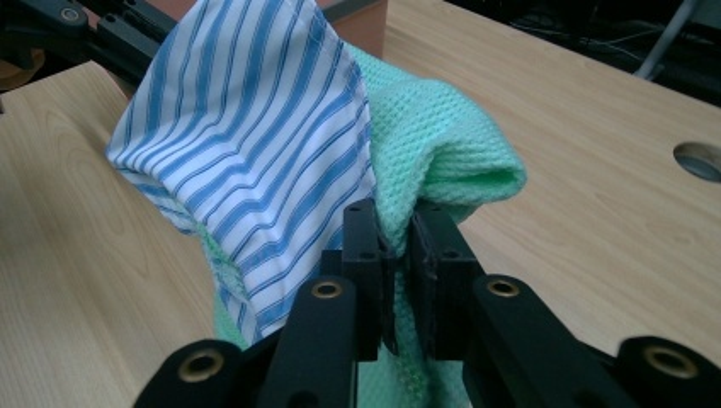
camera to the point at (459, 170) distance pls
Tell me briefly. That's 0.099m.
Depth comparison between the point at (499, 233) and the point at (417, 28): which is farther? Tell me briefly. That's the point at (417, 28).
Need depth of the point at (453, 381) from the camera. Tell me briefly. 0.084m, roughly.
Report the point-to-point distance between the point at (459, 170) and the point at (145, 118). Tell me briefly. It comes to 0.118m.
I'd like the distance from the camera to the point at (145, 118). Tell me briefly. The point at (145, 118) sits about 0.140m away.
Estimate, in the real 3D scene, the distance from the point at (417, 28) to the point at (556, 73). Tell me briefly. Estimated: 0.175m.
